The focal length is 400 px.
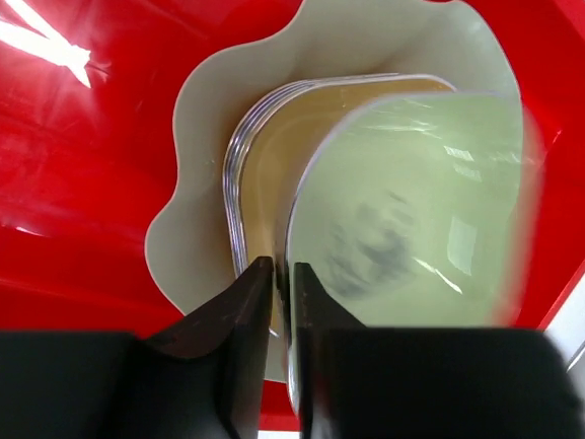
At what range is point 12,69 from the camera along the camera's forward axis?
184 mm

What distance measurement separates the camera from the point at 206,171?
0.175 m

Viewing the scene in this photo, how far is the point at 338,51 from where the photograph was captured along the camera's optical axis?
0.589ft

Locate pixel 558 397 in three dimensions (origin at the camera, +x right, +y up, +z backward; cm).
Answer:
(2.1, -1.4, -3.0)

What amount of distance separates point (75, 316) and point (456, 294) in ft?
0.707

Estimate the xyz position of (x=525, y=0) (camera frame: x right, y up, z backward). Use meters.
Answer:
(0.119, 0.112, -0.201)

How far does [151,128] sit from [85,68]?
41 mm

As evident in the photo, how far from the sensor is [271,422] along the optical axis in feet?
0.763

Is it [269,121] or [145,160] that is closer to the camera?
[269,121]

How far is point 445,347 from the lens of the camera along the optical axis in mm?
33

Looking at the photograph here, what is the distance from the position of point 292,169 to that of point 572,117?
0.264 metres

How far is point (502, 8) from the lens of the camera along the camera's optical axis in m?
0.216

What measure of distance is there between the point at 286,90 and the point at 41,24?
0.117 meters

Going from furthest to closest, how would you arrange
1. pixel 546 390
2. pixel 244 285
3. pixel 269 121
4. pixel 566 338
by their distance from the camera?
1. pixel 566 338
2. pixel 269 121
3. pixel 244 285
4. pixel 546 390

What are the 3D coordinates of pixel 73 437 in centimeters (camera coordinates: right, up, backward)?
(-1.7, -1.6, -3.0)

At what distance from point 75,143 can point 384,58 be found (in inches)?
6.37

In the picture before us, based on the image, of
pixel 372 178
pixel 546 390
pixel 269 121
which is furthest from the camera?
pixel 372 178

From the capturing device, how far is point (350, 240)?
0.651 ft

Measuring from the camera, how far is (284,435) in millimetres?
358

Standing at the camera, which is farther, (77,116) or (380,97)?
(77,116)

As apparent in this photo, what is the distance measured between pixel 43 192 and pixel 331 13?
0.168m

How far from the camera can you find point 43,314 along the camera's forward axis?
21.2 cm

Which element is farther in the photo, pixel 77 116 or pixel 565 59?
pixel 565 59
